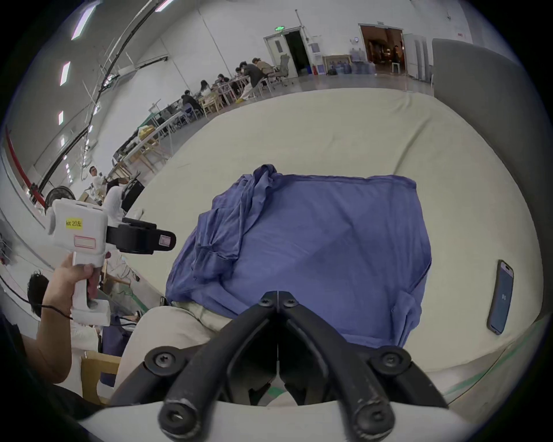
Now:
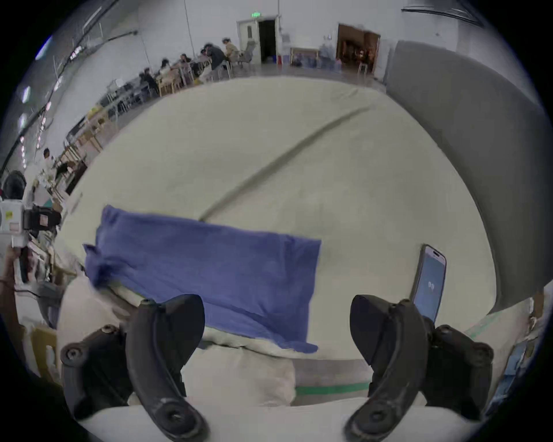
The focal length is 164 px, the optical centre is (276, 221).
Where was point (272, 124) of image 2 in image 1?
[357, 143]
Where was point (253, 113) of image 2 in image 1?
[331, 131]
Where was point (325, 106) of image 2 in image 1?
[396, 120]
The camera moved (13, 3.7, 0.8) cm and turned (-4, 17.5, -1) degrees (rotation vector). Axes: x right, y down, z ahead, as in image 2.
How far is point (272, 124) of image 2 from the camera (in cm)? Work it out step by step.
Same point in image 1: (357, 143)
Lens distortion: too large to triangulate
Estimated depth ≈ 46.2 cm
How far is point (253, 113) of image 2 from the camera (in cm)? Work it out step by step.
Same point in image 1: (331, 131)
Lens distortion: too large to triangulate
Estimated depth ≈ 51.7 cm
